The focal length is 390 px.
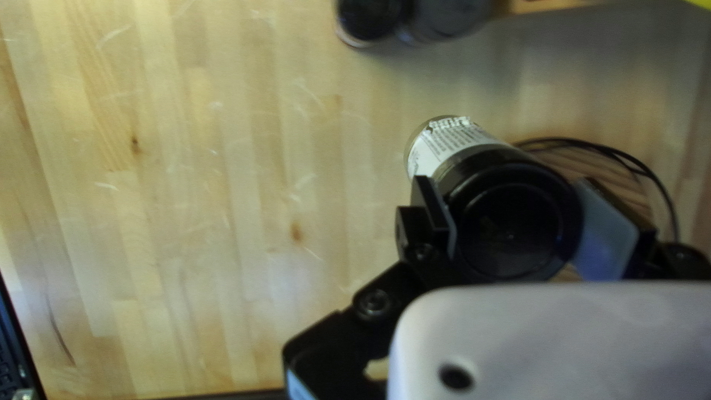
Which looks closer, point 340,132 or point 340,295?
point 340,132

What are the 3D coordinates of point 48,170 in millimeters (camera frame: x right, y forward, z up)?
(-283, 369, 22)

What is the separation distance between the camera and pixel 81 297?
41.2cm

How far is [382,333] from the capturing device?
99 millimetres

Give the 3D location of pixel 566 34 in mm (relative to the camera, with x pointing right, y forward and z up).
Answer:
(194, 348, 143)

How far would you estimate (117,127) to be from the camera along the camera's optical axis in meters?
0.359

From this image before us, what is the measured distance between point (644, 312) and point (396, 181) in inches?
12.36

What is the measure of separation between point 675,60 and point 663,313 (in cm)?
40.1

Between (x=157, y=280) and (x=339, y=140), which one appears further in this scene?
(x=157, y=280)

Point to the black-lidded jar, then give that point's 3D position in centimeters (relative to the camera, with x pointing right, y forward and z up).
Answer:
(515, 215), at (6.6, 15.4, -0.8)

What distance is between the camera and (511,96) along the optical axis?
36.3 centimetres

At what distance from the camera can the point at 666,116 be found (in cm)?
37.5

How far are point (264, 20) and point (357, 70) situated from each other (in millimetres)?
90

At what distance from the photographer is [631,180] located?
0.369 metres

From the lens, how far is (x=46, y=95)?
34.7cm

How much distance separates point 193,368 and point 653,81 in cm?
55.9

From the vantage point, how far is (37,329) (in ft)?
1.385
